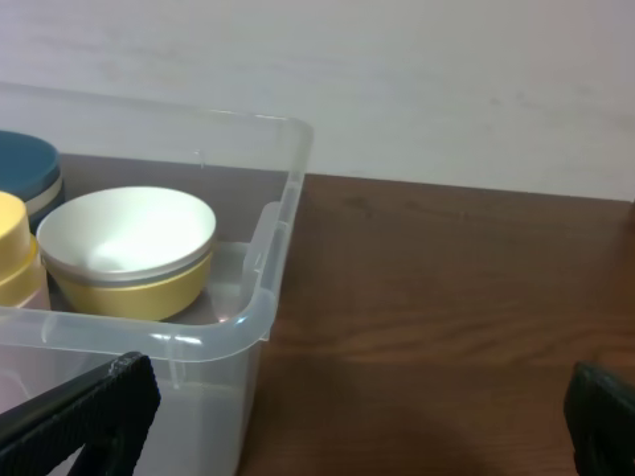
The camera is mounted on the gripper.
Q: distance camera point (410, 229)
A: Roughly 0.529 m
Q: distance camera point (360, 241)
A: Roughly 0.490 m
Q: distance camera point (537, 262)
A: Roughly 0.492 m
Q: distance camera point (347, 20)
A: Roughly 0.506 m
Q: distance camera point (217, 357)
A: Roughly 0.160 m
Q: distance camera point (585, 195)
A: Roughly 0.642 m
